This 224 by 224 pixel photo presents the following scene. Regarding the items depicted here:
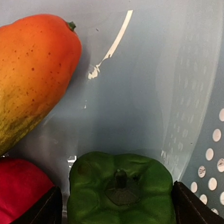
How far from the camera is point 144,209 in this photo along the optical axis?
74mm

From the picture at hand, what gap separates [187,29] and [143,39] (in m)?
0.035

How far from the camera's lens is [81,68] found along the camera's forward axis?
108 millimetres

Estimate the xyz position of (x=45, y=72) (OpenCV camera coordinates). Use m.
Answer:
(-0.026, -0.016, 0.061)

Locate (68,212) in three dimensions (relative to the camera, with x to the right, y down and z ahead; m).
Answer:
(-0.024, 0.056, 0.078)

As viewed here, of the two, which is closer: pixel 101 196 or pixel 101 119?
pixel 101 196

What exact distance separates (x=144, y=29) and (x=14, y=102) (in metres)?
0.091

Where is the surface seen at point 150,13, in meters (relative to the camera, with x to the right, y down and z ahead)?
(0.026, -0.068, 0.099)

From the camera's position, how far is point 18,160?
0.105 m

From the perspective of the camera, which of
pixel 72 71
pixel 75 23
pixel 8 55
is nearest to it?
pixel 8 55

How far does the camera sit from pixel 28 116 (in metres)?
0.070

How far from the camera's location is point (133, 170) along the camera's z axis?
9.4 cm

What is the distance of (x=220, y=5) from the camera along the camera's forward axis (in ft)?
0.309

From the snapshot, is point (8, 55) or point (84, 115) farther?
point (84, 115)

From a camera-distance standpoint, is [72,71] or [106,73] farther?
[106,73]

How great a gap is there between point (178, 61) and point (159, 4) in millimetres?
43

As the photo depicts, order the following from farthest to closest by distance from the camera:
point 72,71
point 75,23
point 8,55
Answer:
point 75,23
point 72,71
point 8,55

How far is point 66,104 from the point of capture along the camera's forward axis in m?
0.114

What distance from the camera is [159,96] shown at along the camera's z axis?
114 millimetres

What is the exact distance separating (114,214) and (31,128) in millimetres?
64

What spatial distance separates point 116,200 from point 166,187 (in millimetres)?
29

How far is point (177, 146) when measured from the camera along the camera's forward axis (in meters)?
0.122

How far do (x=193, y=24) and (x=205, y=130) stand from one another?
8.0 centimetres
